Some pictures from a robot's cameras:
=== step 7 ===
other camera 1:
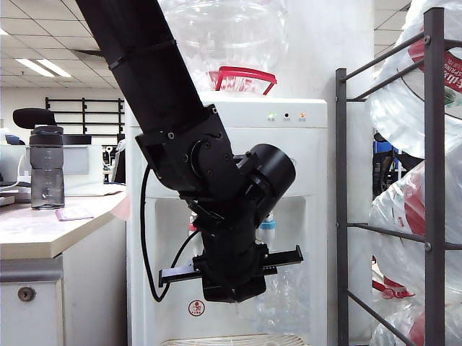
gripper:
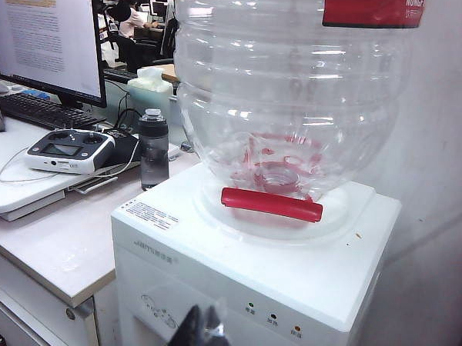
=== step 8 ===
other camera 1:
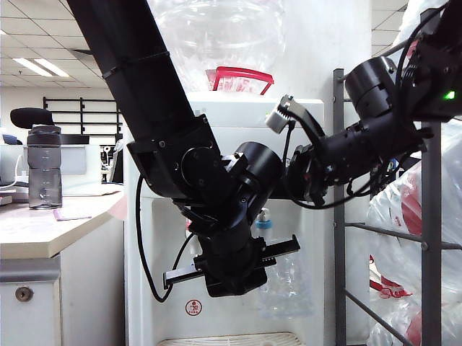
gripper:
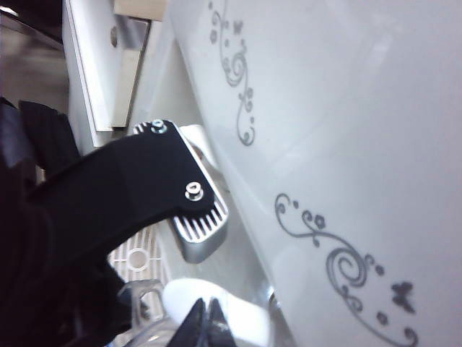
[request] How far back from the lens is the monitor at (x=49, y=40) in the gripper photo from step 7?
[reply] 102.7 cm
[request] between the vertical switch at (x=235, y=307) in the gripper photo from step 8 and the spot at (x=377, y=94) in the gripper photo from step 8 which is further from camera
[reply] The vertical switch at (x=235, y=307) in the gripper photo from step 8
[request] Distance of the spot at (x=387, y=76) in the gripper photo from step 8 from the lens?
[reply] 8.2 cm
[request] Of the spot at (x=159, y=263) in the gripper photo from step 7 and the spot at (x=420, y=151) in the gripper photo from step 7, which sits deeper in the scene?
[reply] The spot at (x=420, y=151) in the gripper photo from step 7
